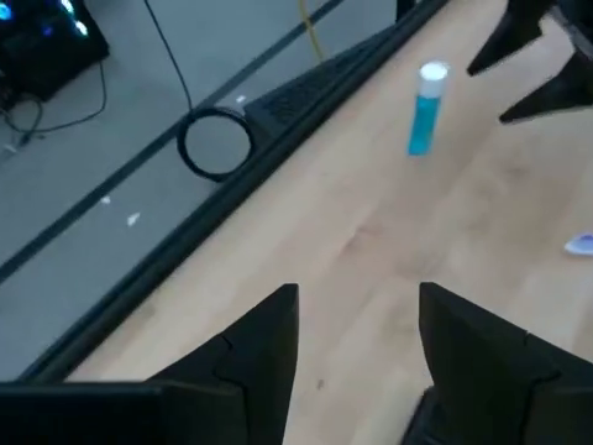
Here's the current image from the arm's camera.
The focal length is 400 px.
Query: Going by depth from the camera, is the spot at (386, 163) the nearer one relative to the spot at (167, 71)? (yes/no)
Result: yes
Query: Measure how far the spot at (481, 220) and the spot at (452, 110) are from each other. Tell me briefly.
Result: They're about 5.7 inches apart.
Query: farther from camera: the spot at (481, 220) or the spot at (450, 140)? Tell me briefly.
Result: The spot at (450, 140), it's more distant.
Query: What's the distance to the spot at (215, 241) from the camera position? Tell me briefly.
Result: 14.9 inches or so.
